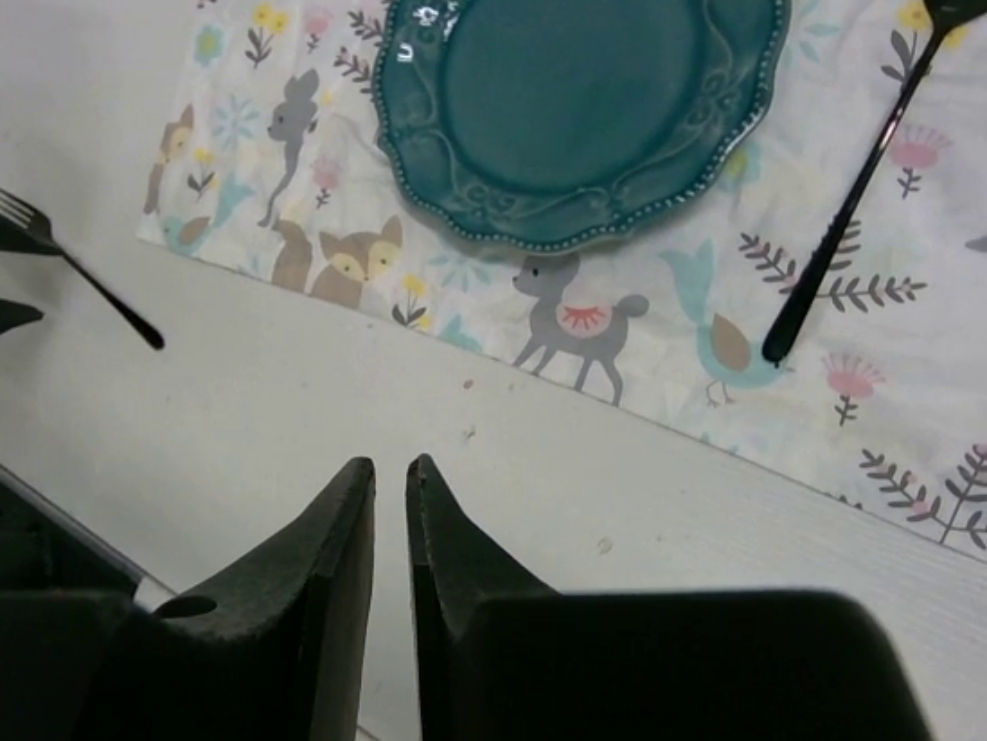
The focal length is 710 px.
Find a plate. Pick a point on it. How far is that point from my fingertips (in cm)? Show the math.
Where the fingertips would meet: at (390, 469), depth ≈ 14.9 cm
Plate: at (569, 85), depth ≈ 36.0 cm
Forward = object depth - fingertip depth = 36.0 - 14.9 = 21.1 cm
Right of the fingertips ≈ 8.4 cm
Down from the fingertips ≈ -16.8 cm
Total distance = √(forward² + right² + down²) = √(21.1² + 8.4² + (-16.8)²) = 28.2 cm
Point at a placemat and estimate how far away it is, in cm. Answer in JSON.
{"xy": [270, 182], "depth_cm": 45.0}
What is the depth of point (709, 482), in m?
0.329
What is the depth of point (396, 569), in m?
0.400
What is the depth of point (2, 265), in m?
0.571
